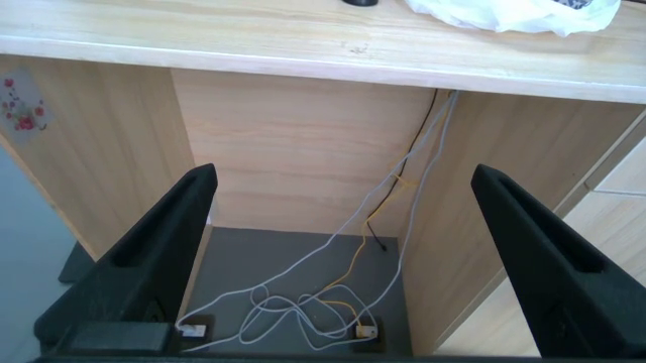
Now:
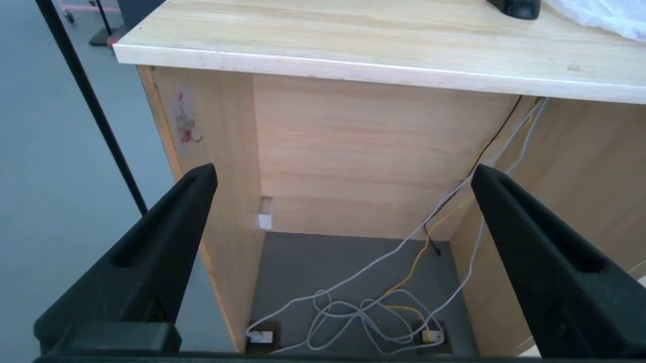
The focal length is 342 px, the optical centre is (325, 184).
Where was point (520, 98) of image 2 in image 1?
[436, 91]
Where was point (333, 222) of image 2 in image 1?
[278, 217]
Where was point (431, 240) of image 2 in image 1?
[375, 236]
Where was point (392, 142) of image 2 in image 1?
[319, 136]
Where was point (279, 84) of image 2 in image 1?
[196, 77]
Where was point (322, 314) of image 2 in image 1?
[257, 308]
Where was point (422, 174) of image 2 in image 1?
[356, 169]
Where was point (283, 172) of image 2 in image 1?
[218, 167]
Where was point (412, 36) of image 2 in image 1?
[196, 18]
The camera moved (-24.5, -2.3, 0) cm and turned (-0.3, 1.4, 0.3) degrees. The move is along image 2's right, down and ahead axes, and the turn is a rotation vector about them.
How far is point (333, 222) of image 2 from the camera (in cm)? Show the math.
Match in image 1: (278, 217)
Lens distortion: small
Without the rotation = (278, 217) rotated by (0.3, -1.4, -0.3) degrees = (270, 216)
Shift in x = 270 - 333 = -63 px
Pixels from centre = 270 - 325 = -55 px
Depth = (focal length · move right - pixels from centre · move ahead) / shift = (342 · (-24.5) - (-55) · 0) / (-63) = (-8379 - 0) / (-63) = -8379 / (-63) = 133.0 cm
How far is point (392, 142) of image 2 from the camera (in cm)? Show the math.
Match in image 1: (319, 136)
Lens distortion: small
Without the rotation = (319, 136) rotated by (0.3, -1.4, -0.3) degrees = (310, 134)
Shift in x = 310 - 392 = -82 px
Pixels from centre = 310 - 325 = -15 px
Depth = (focal length · move right - pixels from centre · move ahead) / shift = (342 · (-24.5) - (-15) · 0) / (-82) = (-8379 - 0) / (-82) = -8379 / (-82) = 102.2 cm
